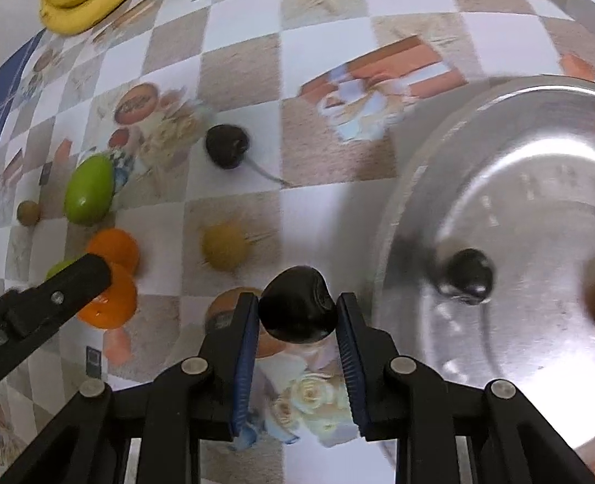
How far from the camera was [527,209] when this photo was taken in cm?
15.0

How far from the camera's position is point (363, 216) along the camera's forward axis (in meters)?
0.178

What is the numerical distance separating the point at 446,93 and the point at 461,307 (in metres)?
0.123

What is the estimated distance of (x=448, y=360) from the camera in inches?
5.97

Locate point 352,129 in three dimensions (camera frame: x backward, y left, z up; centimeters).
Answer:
(-18.8, -3.3, 6.5)

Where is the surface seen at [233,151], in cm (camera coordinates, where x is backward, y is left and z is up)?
(-19.1, 3.8, 5.3)

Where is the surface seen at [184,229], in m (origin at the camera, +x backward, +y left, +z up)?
(-0.210, 0.073, 0.008)

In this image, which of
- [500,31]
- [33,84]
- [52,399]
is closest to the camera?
[500,31]

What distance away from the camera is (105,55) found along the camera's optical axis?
281 mm

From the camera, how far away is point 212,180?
0.210m

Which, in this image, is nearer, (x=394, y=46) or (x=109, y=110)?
(x=394, y=46)

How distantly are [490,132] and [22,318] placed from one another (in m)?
0.204

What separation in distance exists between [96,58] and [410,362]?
0.403m

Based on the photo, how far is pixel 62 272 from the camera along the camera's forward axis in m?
0.116

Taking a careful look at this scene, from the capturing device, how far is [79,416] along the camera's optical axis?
0.057 m

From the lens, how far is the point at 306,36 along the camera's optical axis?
0.207 metres

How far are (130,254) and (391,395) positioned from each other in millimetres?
184

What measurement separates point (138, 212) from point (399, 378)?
0.212 metres

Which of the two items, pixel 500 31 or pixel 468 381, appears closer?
pixel 468 381

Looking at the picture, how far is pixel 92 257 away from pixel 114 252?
2.57 inches

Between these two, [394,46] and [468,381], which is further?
[394,46]

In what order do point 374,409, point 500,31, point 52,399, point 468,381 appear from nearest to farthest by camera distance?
point 374,409, point 468,381, point 500,31, point 52,399

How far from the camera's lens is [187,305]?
20.0 cm
